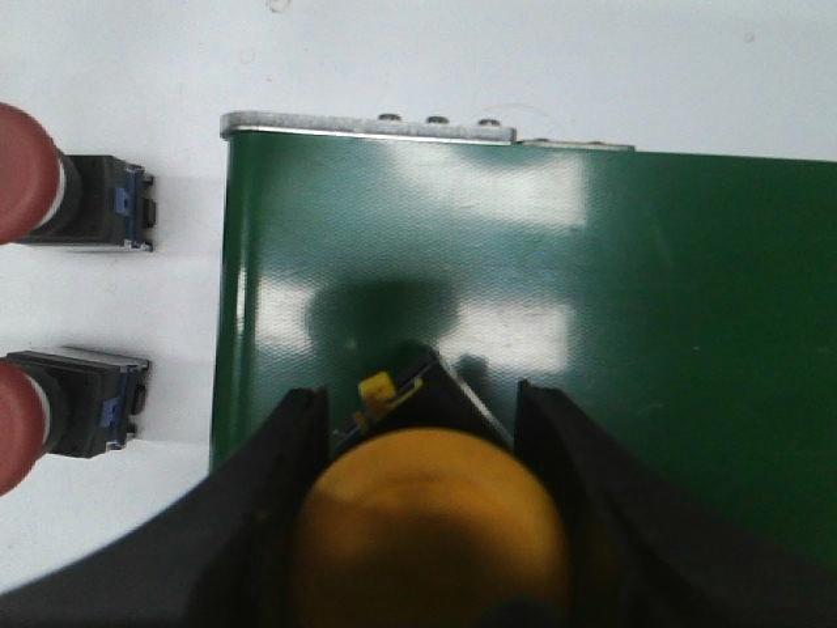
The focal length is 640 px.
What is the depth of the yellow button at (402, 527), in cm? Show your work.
Physical size ≈ 4.0 cm
Edge pixels: (296, 527), (561, 527)
Size in pixels = 561 - 296 = 265 px
Distance = focal length * physical size / size in pixels = 640 * 4.0 / 265 = 9.7 cm
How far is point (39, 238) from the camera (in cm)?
20.1
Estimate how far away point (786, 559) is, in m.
0.069
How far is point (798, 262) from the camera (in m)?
0.174
